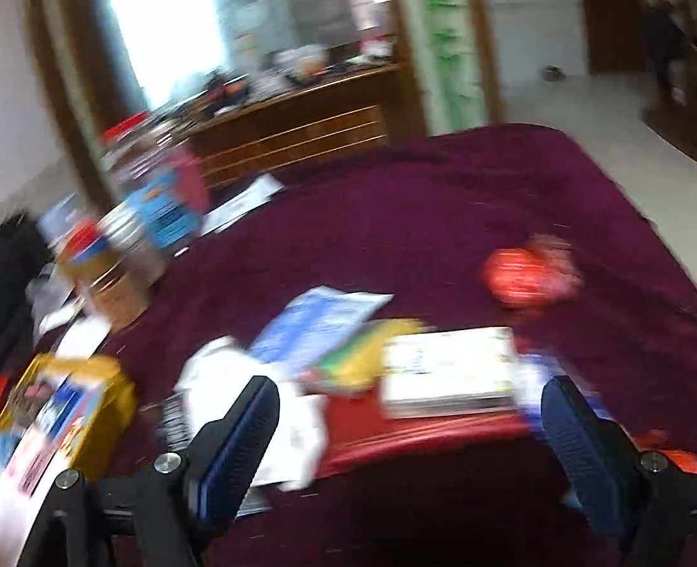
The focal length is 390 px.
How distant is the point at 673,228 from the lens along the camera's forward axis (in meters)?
1.248

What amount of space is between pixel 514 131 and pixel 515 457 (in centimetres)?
53.8

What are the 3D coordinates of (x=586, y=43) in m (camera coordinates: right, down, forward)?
(2.522, -2.685, 3.140)

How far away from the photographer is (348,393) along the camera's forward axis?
0.815 feet

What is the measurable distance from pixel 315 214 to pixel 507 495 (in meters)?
0.435

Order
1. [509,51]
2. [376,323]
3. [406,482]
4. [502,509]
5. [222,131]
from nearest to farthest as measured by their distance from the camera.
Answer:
[502,509] < [406,482] < [376,323] < [222,131] < [509,51]

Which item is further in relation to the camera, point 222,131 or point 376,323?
point 222,131

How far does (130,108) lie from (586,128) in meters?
2.798

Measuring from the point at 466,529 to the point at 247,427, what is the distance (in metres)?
0.157

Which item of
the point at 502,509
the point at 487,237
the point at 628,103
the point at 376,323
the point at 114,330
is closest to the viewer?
the point at 502,509

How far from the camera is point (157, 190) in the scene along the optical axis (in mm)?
526

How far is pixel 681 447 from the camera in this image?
6.05 inches

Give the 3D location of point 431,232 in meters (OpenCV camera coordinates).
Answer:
(0.090, -0.056, 0.420)

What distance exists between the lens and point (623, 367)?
0.706 feet

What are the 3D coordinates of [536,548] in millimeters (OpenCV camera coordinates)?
(92, 141, 154)

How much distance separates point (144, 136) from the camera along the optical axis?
50.3cm

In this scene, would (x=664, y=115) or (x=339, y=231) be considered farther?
(x=664, y=115)

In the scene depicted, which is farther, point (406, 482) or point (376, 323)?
point (376, 323)

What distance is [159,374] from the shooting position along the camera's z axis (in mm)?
366

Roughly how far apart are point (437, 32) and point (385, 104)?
0.319 metres

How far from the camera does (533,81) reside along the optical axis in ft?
11.642

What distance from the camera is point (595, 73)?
130.83 inches

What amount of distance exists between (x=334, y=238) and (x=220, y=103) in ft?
3.343
